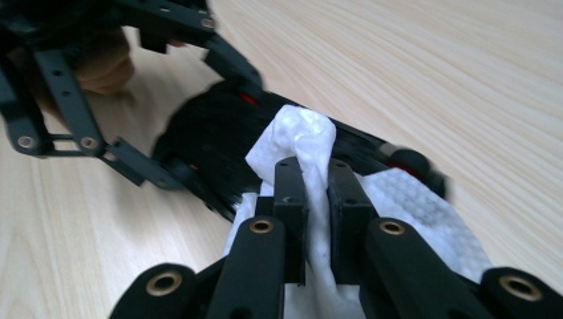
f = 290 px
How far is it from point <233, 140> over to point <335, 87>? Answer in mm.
99 mm.
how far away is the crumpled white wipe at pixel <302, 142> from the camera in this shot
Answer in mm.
88 mm.
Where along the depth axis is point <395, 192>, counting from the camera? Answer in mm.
89 mm.
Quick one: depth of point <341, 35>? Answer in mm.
255 mm.
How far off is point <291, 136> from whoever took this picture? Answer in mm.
90 mm.
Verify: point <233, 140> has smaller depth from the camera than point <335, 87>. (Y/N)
Y.
